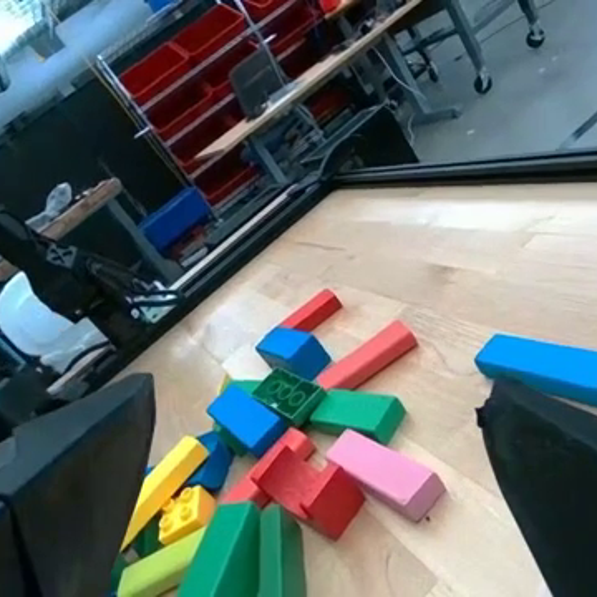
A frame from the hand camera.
lateral correction for the green block seen at (279, 566): left by 0.8 centimetres
lateral correction for the blue block seen at (577, 373): right by 13.9 centimetres
lateral correction for the long red block seen at (393, 340): right by 7.4 centimetres
